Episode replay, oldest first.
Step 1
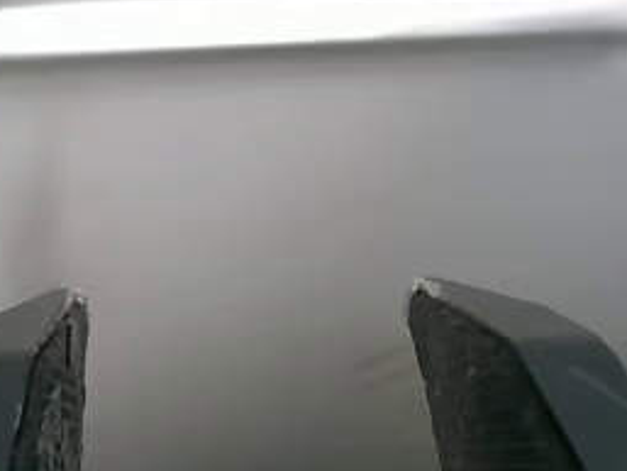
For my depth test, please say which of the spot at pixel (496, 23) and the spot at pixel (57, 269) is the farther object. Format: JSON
{"answer": "spot at pixel (496, 23)"}

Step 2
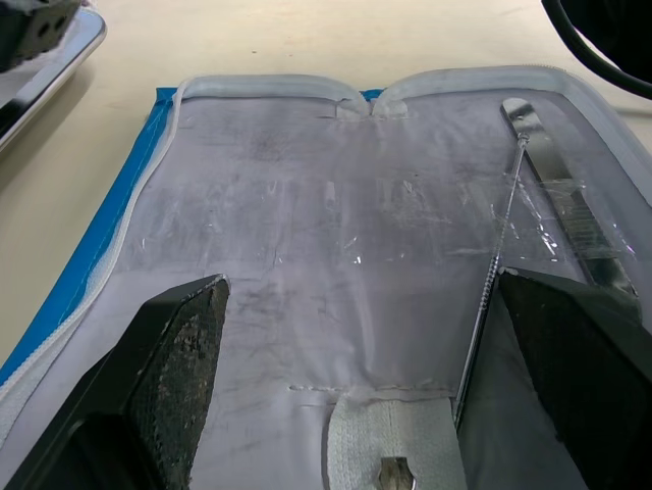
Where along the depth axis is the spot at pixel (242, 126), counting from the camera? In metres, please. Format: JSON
{"answer_m": 0.157}

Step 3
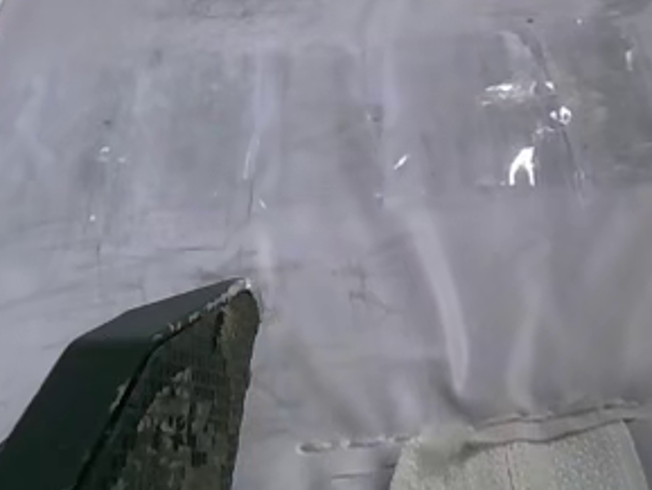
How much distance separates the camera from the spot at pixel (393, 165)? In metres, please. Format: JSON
{"answer_m": 0.123}

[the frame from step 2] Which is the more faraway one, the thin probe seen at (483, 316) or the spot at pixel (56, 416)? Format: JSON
{"answer": "thin probe seen at (483, 316)"}

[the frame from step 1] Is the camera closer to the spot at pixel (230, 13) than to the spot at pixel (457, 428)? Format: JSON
{"answer": false}

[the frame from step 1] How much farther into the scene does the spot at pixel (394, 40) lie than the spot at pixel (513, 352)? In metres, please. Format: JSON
{"answer_m": 0.149}

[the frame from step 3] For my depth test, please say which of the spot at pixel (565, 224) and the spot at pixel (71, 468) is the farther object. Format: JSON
{"answer": "spot at pixel (565, 224)"}

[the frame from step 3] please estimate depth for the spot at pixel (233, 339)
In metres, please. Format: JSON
{"answer_m": 0.098}

